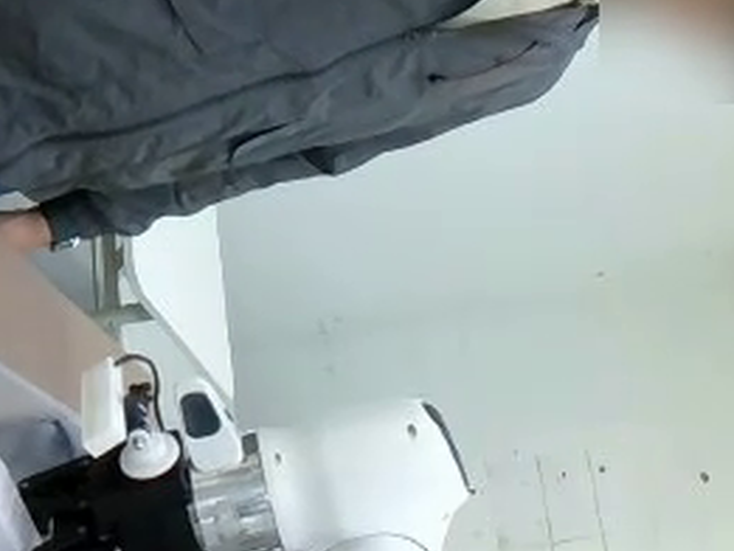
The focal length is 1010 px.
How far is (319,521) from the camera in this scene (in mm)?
630

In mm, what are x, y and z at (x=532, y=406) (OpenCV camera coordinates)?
(637, 492, 3811)

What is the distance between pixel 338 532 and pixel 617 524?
321.5 cm

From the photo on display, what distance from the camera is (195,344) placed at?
5.560 feet

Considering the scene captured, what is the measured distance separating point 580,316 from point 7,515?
3525mm

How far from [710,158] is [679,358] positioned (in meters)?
0.842

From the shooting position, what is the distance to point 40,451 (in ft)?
2.507

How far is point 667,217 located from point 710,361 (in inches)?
23.84

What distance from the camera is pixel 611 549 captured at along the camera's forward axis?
3.572 meters

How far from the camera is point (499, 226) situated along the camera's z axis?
374.9 centimetres

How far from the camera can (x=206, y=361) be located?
1.747 metres

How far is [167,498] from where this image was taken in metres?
0.604

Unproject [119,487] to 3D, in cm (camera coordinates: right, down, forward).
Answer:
(-15.3, 13.2, 60.8)

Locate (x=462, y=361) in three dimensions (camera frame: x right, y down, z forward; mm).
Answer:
(372, 328, 3897)

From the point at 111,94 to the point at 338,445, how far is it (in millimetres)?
354

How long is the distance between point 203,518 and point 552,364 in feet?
11.079

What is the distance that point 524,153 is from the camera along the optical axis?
341.3cm

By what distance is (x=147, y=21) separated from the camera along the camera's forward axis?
0.767 meters
